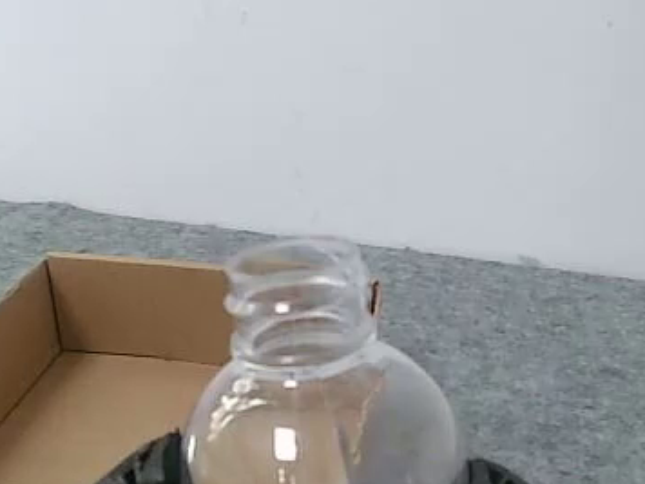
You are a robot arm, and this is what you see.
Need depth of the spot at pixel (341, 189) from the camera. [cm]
46.3 centimetres.
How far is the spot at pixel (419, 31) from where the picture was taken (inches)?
16.2 inches.
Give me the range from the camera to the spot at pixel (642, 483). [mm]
283 millimetres.
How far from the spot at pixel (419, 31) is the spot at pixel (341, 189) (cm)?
9.7 centimetres.
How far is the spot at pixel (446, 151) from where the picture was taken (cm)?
43.5 centimetres.
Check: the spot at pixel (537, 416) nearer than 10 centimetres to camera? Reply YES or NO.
NO.
